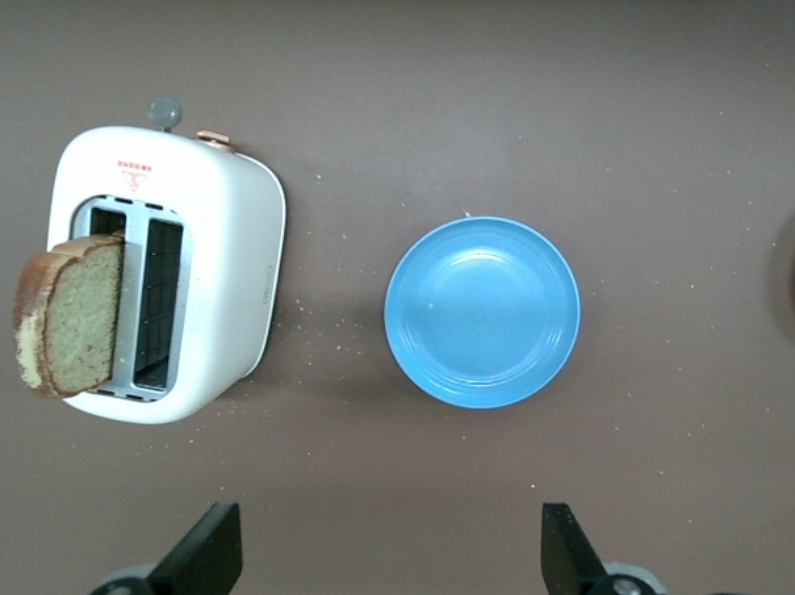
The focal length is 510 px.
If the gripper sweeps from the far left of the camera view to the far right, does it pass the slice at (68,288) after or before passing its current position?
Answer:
Before.
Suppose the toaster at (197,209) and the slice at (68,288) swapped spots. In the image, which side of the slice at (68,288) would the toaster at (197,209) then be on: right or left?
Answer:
Left.
